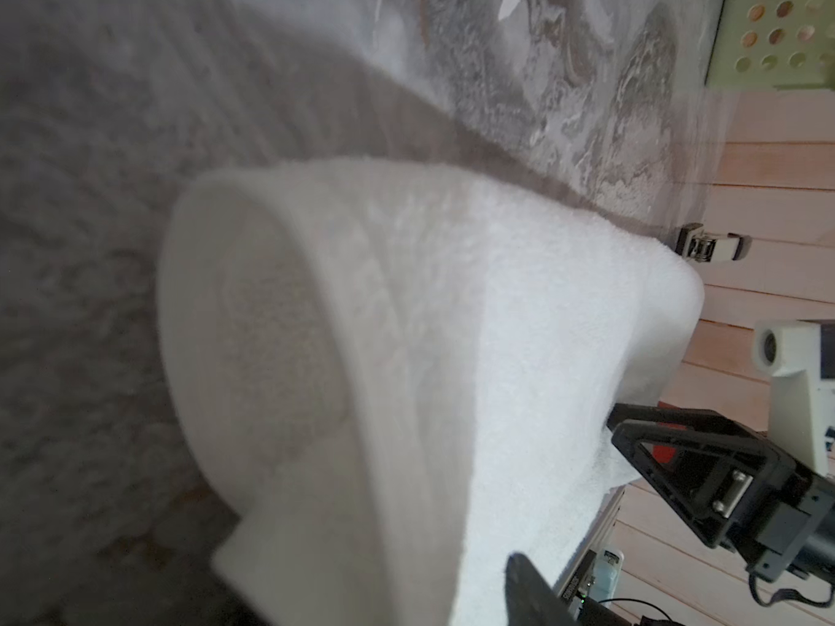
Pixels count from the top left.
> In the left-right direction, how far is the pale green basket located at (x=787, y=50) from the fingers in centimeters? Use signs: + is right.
27.8
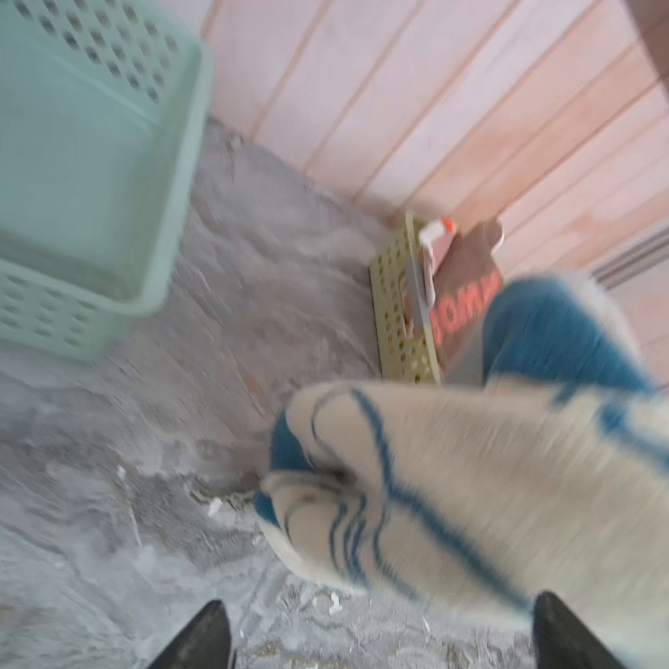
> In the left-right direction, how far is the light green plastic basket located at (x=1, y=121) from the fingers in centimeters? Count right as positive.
-25.5
